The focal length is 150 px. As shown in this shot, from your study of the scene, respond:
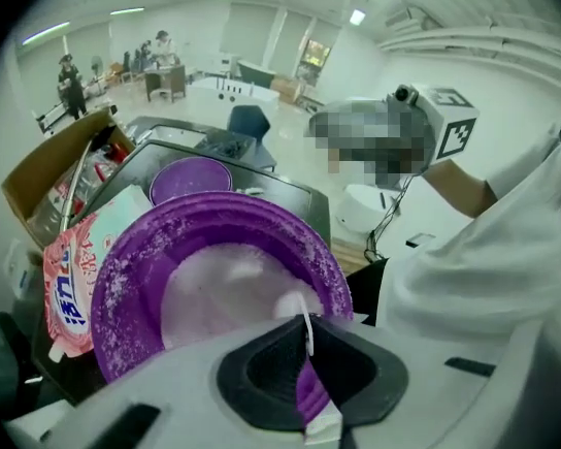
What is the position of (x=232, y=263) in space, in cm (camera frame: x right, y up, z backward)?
(-5.1, -4.0, -15.9)

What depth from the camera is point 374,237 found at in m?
1.753

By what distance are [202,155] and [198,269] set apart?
326 mm

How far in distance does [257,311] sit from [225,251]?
0.071 m

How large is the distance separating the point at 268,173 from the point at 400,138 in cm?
30.2

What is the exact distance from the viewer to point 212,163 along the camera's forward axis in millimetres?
348

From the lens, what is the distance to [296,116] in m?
3.374

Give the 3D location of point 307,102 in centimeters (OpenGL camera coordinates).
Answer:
(66.9, 344.8, -378.9)

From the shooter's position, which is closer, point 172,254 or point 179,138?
point 172,254

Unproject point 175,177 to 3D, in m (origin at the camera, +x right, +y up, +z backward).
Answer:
(-0.225, 0.103, -0.305)

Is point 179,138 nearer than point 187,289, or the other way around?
point 187,289

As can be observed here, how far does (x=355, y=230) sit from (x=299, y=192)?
5.506ft

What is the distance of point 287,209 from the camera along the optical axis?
34.0cm

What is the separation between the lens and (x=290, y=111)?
3431 mm

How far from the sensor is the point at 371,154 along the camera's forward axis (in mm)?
154

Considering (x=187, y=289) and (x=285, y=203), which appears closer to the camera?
(x=187, y=289)

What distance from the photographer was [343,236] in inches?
68.50

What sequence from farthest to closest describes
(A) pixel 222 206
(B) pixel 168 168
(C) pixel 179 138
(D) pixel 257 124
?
(D) pixel 257 124, (C) pixel 179 138, (B) pixel 168 168, (A) pixel 222 206

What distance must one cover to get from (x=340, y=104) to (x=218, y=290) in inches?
9.67

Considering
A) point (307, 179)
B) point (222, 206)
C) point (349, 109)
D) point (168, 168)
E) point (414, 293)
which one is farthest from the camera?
point (307, 179)

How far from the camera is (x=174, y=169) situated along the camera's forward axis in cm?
31.3

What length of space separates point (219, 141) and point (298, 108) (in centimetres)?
394.0

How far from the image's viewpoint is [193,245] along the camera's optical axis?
0.481ft
